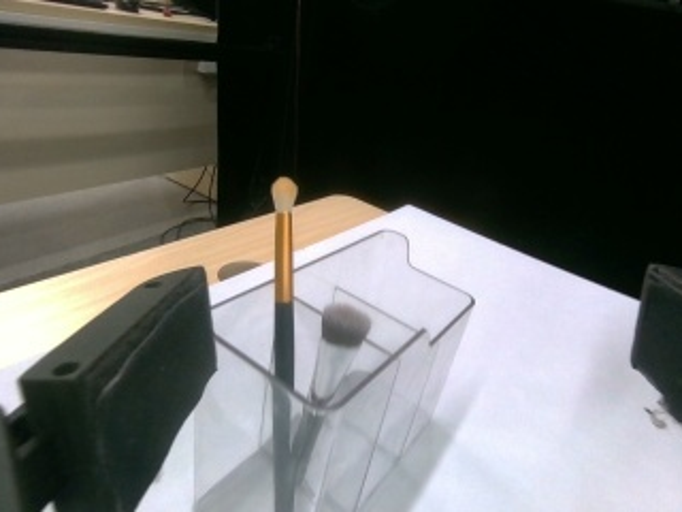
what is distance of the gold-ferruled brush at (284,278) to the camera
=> 18.4 centimeters
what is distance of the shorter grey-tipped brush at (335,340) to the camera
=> 10.6 centimeters
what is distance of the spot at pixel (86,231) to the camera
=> 171.3 centimeters
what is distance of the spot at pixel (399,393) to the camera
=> 18.3 centimeters
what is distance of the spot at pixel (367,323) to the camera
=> 10.4 centimeters
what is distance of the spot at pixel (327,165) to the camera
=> 152.5 centimeters
